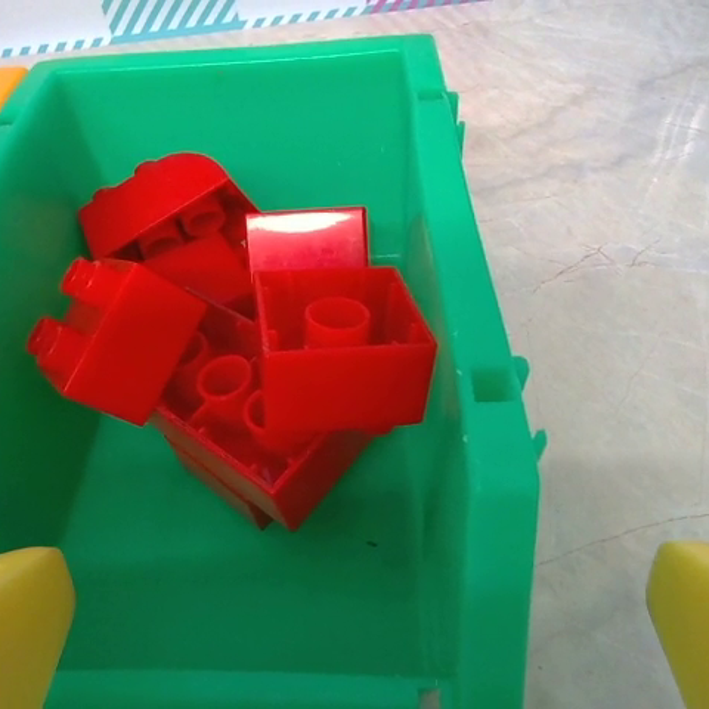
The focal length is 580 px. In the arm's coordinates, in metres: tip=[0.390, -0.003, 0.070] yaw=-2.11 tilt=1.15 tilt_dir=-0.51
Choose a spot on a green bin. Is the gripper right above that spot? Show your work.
Green bin: pixel (474, 445)
Spot straight below the gripper: (371, 658)
Error right in the image ≈ 0.018 m
Error up in the image ≈ 0.011 m
Image right, in the arm's axes = (cos(yaw), sin(yaw)) = (cos(-2.11), sin(-2.11)) = (-0.513, -0.858)
Image up, in the arm's axes = (-sin(yaw), cos(yaw)) = (0.858, -0.513)
Move = error right * image right + error up * image up = 0.018 * (-0.513, -0.858) + 0.011 * (0.858, -0.513) = (0.000, -0.021) m
New position = tip + move = (0.390, -0.003) + (0.000, -0.021) = (0.390, -0.024) m
Length of the move = sqrt(0.000^2 + (-0.021)^2) = 0.021 m
Lined up (within 0.02 m)? 0.021 >= 0.02, so no
